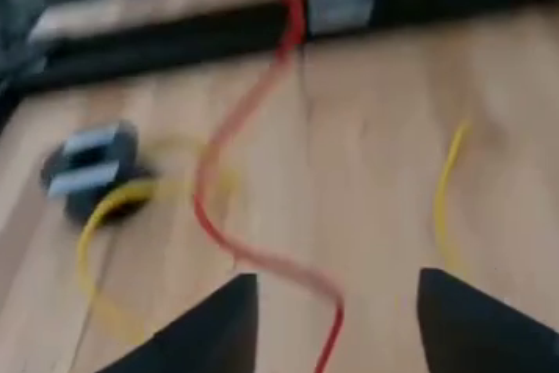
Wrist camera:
how much left or right till im lined up with the small black reel
0.145 m left.
